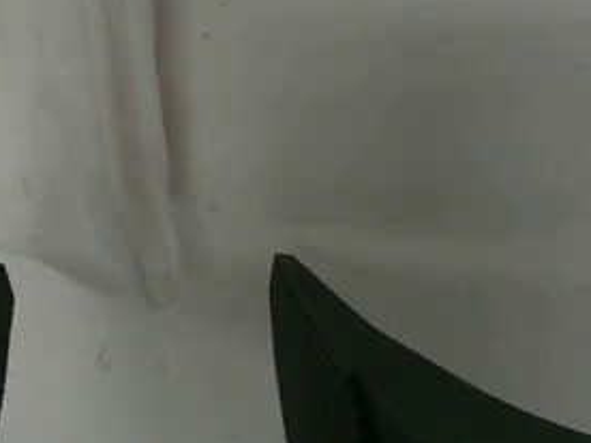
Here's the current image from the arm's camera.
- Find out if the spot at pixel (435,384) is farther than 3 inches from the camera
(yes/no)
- Yes.
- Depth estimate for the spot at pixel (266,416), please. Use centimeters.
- 17.7 centimeters.
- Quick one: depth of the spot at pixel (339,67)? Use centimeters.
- 14.8 centimeters.
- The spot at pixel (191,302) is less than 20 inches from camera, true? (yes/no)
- Yes.
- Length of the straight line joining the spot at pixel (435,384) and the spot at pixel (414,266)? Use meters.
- 0.062 meters.
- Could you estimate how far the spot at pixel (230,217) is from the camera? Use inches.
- 6.5 inches.
